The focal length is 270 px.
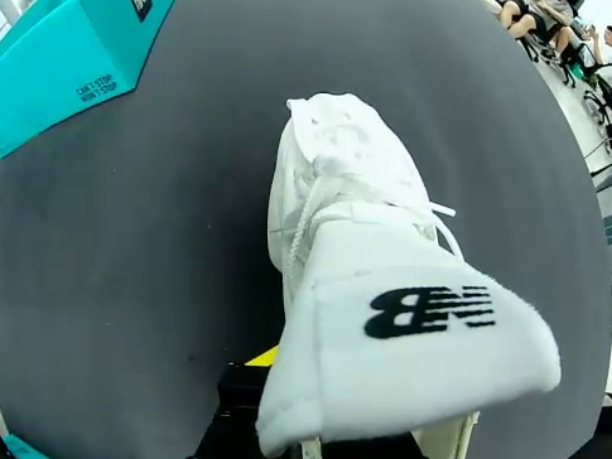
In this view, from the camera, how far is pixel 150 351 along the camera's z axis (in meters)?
0.160

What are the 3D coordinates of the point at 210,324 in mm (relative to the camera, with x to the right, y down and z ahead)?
(-67, 66, 169)

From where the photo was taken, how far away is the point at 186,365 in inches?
6.30

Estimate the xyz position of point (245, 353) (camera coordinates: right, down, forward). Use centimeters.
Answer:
(-4.2, 8.5, 16.5)

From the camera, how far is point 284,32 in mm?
244

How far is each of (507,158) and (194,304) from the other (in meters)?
0.331

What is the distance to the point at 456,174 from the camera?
0.210 meters

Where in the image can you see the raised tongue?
[413,331]

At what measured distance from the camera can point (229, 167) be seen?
0.198m

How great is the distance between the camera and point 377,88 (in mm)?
228

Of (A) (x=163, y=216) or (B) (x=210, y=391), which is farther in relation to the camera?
(A) (x=163, y=216)

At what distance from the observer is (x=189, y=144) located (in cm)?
20.1

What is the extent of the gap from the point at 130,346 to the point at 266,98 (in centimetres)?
23.6

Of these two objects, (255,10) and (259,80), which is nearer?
(259,80)

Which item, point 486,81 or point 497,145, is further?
point 486,81

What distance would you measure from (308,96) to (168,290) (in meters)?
0.199

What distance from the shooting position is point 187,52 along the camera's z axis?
9.08 inches

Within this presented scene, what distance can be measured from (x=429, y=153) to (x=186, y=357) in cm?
25.8
